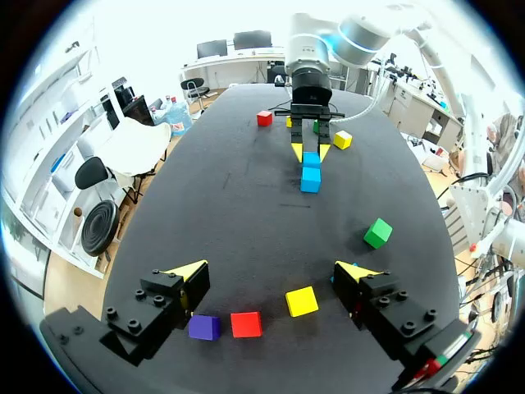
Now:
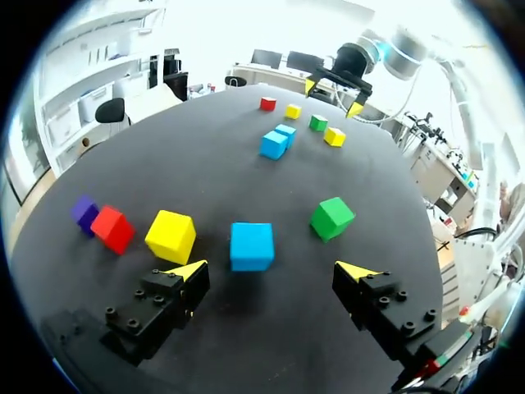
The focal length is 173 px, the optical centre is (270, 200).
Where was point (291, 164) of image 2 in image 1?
[329, 191]
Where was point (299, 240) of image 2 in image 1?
[364, 256]
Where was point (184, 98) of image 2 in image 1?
[151, 122]
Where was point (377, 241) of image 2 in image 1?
[404, 230]
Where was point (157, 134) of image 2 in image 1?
[187, 203]
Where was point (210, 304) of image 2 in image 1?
[338, 320]
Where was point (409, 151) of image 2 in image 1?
[382, 93]
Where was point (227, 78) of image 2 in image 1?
[183, 84]
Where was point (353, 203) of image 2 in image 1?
[381, 207]
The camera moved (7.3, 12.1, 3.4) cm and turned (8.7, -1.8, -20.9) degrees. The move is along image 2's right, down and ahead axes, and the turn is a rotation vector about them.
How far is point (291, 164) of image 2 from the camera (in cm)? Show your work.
Match in image 1: (329, 191)
Lens distortion: small
Corrected for the turn = (329, 191) rotated by (-8.7, 1.8, 20.9) degrees = (330, 240)
Disparity in y = 240 - 164 = 76 px
Pixels from centre = 240 - 200 = 40 px
Depth = (focal length * move down - pixels from centre * move ahead) / disparity = (173 * 12.1 - 40 * 3.4) / 76 = (2093.3 - 136) / 76 = 1957.3 / 76 = 25.8 cm
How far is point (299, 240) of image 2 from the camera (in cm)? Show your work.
Match in image 1: (364, 256)
Lens distortion: too large to triangulate
Depth ≈ 16.6 cm
